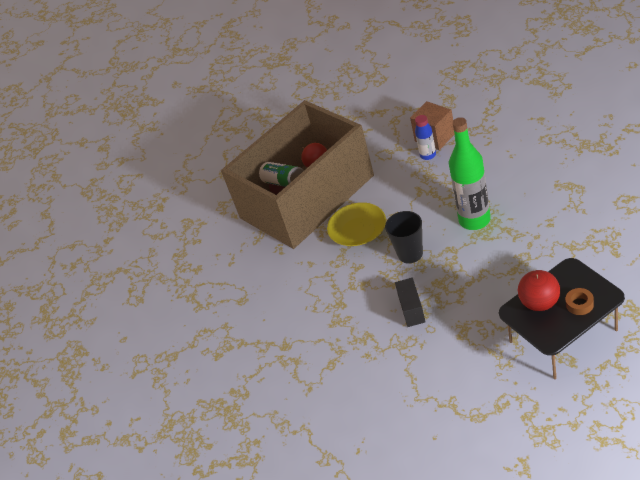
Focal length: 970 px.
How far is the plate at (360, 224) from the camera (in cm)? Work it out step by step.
Physical size ~ 13.8 cm
Edge pixels: (328, 224), (384, 224)
Size in pixels = 384 - 328 = 56 px
Depth = focal length * physical size / size in pixels = 970 * 13.8 / 56 = 239.0 cm
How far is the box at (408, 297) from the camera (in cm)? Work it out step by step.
Physical size ~ 10.2 cm
Edge pixels: (403, 280), (417, 324)
Size in pixels = sqrt((417 - 403)**2 + (324 - 280)**2) = 46 px
Depth = focal length * physical size / size in pixels = 970 * 10.2 / 46 = 215.1 cm
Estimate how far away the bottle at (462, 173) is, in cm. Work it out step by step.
Physical size ~ 7.0 cm
Edge pixels: (451, 175), (483, 171)
Size in pixels = sqrt((483 - 451)**2 + (175 - 171)**2) = 32 px
Depth = focal length * physical size / size in pixels = 970 * 7.0 / 32 = 212.2 cm
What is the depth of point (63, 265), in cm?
249.9
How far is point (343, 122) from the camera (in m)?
2.379
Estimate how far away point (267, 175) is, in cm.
237.5
